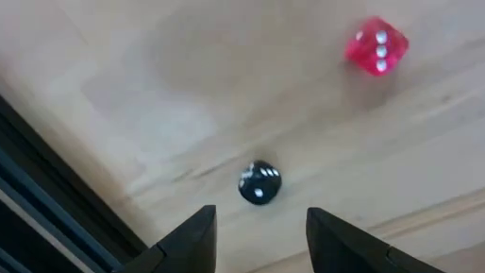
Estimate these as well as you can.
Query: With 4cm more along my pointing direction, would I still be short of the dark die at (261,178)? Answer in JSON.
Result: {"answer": false}
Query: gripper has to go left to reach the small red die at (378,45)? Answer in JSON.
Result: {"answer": false}
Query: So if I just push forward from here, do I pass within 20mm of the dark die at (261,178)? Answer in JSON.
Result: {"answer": true}
